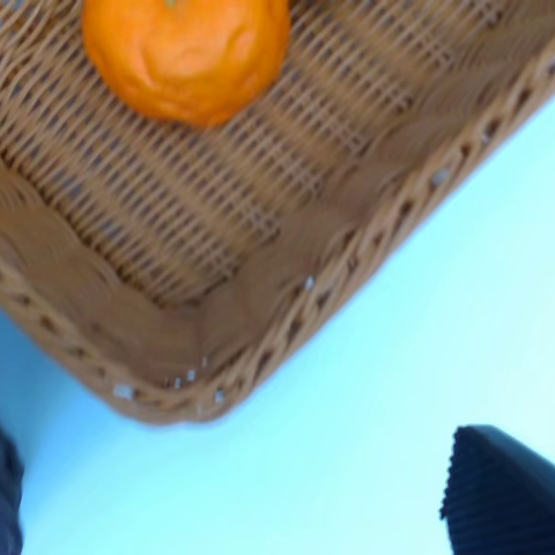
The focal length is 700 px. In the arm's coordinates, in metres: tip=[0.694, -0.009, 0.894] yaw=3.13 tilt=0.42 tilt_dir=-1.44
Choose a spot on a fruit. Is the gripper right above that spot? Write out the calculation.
Fruit: pixel (190, 63)
Spot straight below the gripper: (225, 381)
Offset right in the image ≈ -0.011 m
Offset up in the image ≈ 0.102 m
Image right, in the arm's axes = (cos(yaw), sin(yaw)) = (cos(3.13), sin(3.13)) = (-1.000, 0.012)
Image up, in the arm's axes = (-sin(yaw), cos(yaw)) = (-0.012, -1.000)
Move = offset right · image right + offset up · image up = -0.011 · (-1.000, 0.012) + 0.102 · (-0.012, -1.000) = (0.010, -0.102) m
New position = tip + move = (0.694, -0.009) + (0.010, -0.102) = (0.704, -0.111) m
Length of the move = √(0.010² + (-0.102)²) = 0.102 m
Lined up (within 0.02 m)? 0.102 ≥ 0.02, so no
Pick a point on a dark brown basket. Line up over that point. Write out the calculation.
Dark brown basket: pixel (170, 257)
Spot straight below the gripper: (225, 381)
Offset right in the image ≈ -0.022 m
Offset up in the image ≈ 0.042 m
Image right, in the arm's axes = (cos(yaw), sin(yaw)) = (cos(3.13), sin(3.13)) = (-1.000, 0.012)
Image up, in the arm's axes = (-sin(yaw), cos(yaw)) = (-0.012, -1.000)
Move = offset right · image right + offset up · image up = -0.022 · (-1.000, 0.012) + 0.042 · (-0.012, -1.000) = (0.021, -0.042) m
New position = tip + move = (0.694, -0.009) + (0.021, -0.042) = (0.715, -0.051) m
Length of the move = √(0.021² + (-0.042)²) = 0.047 m
Lined up before the move (within 0.02 m)? 0.047 ≥ 0.02, so no
